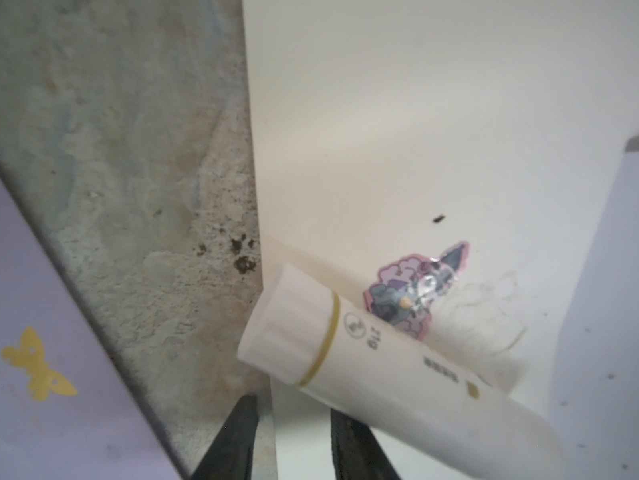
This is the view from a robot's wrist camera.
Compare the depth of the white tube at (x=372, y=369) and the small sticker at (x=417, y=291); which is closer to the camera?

That would be the white tube.

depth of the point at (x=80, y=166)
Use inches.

Roughly 2.8 in from the viewpoint.

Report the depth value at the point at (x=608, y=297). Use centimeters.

It's 8.9 cm away.

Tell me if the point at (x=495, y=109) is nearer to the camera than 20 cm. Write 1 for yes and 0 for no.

1

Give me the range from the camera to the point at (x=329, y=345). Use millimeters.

Around 61 mm.

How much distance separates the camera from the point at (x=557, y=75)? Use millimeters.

Around 75 mm.

